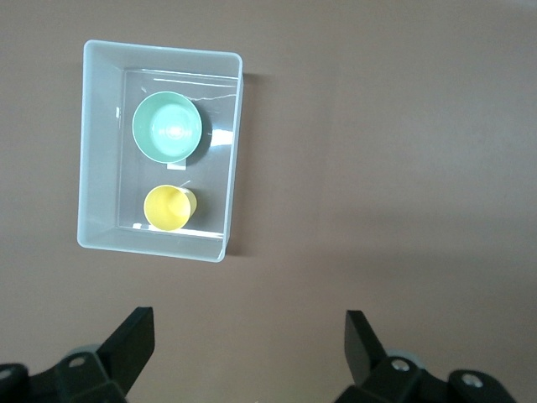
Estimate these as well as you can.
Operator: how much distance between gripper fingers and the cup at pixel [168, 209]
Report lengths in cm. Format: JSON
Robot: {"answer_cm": 44.7}
